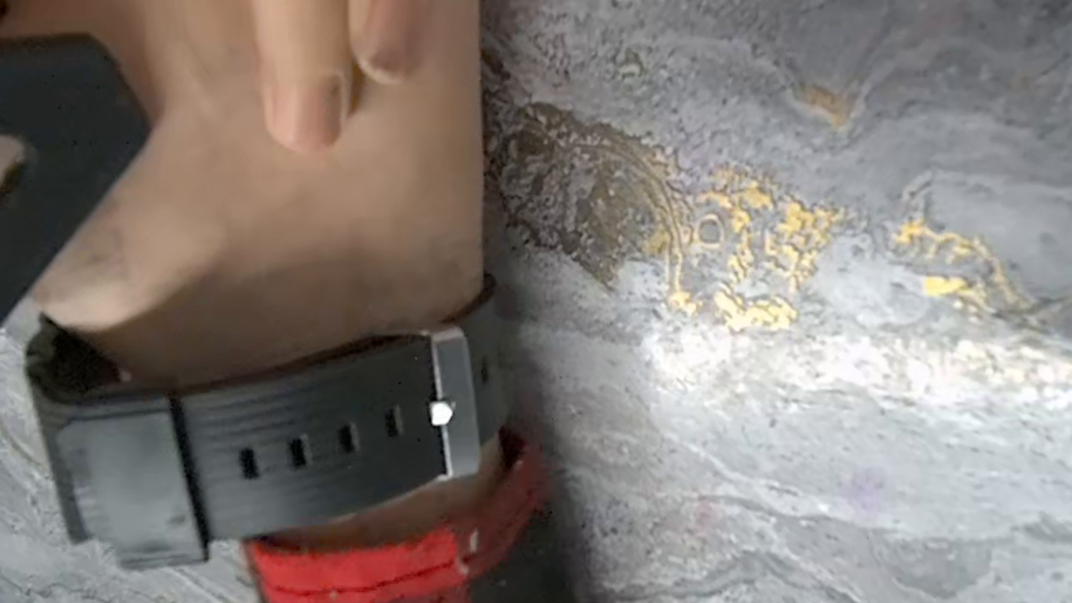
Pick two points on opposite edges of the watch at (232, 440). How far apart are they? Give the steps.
Actual span ≈ 7.1 cm
Edge pixels: (48, 453), (501, 421)
Apparent span = √((501 - 48)² + (453 - 421)²) = 454 px
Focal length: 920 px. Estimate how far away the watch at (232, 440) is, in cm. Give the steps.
Depth = focal length · actual span / apparent span = 920 · 7.1 / 454 = 14.4 cm
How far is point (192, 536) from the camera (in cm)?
14.8
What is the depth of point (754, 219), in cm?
14.7
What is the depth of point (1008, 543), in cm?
14.5
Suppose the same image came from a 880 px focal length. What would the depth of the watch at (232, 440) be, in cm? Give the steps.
Depth = focal length · actual span / apparent span = 880 · 7.1 / 454 = 13.8 cm
